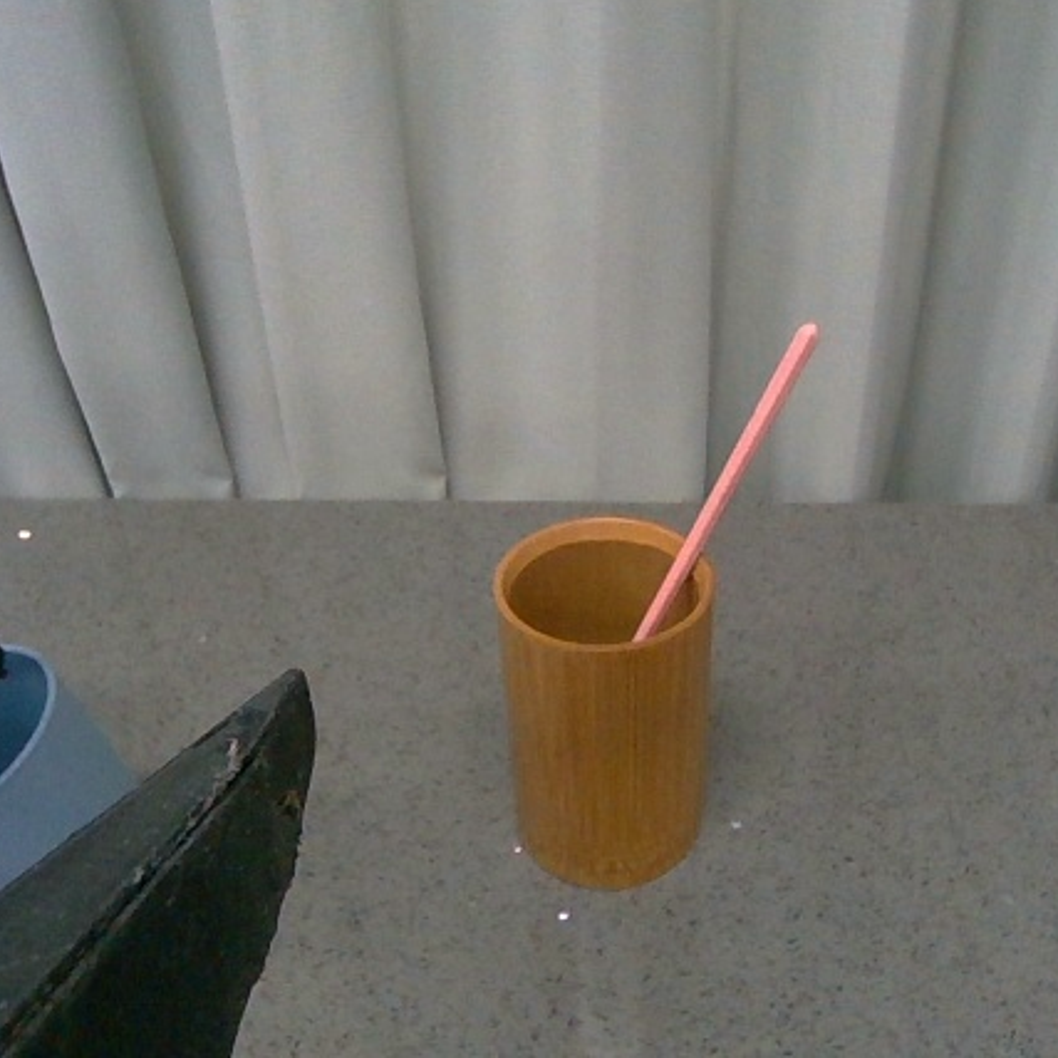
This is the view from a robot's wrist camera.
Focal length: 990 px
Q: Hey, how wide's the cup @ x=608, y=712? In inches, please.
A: 2.9 in
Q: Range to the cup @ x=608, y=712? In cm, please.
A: 34.8 cm
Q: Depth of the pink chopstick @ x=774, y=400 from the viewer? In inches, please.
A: 14.1 in
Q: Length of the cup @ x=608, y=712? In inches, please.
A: 5.9 in
